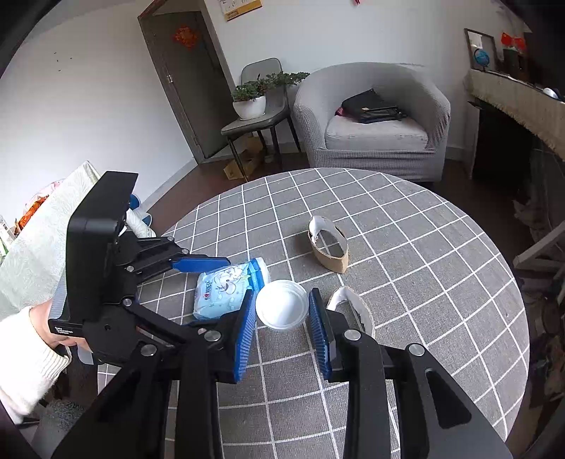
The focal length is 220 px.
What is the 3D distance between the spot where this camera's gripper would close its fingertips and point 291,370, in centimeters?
6.2

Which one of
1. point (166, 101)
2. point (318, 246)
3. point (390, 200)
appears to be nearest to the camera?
point (318, 246)

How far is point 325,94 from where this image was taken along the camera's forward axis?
0.98 metres

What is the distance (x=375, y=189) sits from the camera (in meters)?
0.26

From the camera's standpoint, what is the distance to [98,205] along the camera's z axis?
0.08m

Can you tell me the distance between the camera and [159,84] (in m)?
1.57

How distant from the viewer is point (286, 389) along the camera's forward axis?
0.13 metres

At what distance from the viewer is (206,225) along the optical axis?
0.996 ft

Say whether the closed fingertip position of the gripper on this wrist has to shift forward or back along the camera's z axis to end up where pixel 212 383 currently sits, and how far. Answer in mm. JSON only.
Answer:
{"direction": "back", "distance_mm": 76}

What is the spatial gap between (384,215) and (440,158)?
34.47 inches

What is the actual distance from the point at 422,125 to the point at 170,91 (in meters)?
2.34

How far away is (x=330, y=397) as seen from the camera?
0.12 m

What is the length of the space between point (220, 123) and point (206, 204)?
8.337ft

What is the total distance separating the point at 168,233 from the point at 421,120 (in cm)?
108.7

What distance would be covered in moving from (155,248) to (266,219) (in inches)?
5.54

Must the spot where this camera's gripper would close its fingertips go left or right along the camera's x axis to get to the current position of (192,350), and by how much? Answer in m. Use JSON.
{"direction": "left", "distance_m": 0.033}

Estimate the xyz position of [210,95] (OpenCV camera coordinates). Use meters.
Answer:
(-0.871, -1.732, 2.120)

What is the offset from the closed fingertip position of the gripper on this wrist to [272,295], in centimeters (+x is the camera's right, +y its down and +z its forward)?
(-0.7, -0.1, 0.4)

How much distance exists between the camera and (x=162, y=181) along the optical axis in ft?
6.44

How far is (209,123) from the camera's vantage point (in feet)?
7.35

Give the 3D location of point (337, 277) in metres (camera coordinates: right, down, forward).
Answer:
(0.049, 0.035, 0.188)

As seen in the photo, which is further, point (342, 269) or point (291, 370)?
point (342, 269)

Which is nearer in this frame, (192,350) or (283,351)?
(192,350)

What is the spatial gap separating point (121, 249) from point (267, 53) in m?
1.67

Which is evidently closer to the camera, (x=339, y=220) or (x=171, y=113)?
(x=339, y=220)

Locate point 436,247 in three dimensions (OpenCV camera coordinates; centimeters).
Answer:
(15.3, 0.9, 17.5)

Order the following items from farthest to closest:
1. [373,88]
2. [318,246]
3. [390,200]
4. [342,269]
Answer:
[373,88], [390,200], [318,246], [342,269]
